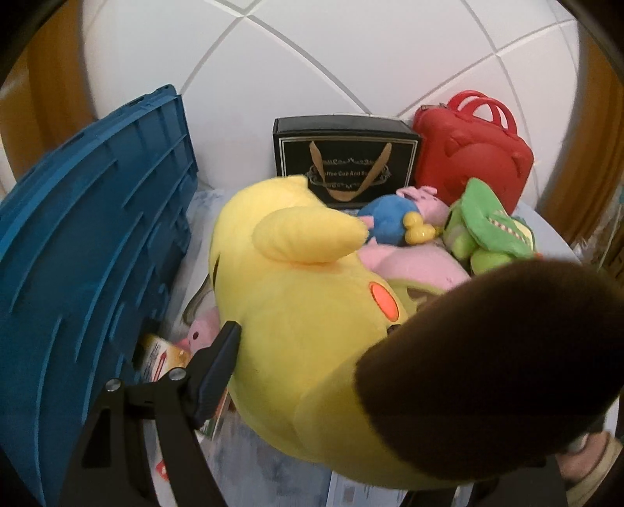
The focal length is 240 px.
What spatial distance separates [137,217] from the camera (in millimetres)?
211

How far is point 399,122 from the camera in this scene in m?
0.433

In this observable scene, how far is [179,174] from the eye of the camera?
1.006 feet

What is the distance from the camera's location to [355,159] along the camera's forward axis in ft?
1.351

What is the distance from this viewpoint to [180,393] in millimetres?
63

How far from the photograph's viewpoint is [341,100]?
444 millimetres

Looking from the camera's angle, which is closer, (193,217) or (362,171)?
(362,171)

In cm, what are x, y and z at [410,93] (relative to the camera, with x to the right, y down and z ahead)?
(23.3, -39.7, 41.8)

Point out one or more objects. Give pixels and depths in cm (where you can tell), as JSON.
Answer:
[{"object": "yellow plush", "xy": [304, 312], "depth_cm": 9.5}, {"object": "blue crate", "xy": [89, 234]}]

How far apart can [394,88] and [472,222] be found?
0.372 metres

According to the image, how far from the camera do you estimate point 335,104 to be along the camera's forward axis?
451mm

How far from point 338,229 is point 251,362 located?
2.83 inches

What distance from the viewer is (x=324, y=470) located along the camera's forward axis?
0.674ft

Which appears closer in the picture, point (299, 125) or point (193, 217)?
point (299, 125)

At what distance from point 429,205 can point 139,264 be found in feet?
1.523

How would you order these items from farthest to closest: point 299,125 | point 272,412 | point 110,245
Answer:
point 299,125
point 110,245
point 272,412

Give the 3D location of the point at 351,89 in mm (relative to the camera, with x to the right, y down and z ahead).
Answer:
(91, -386, 421)

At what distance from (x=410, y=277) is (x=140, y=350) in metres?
0.327
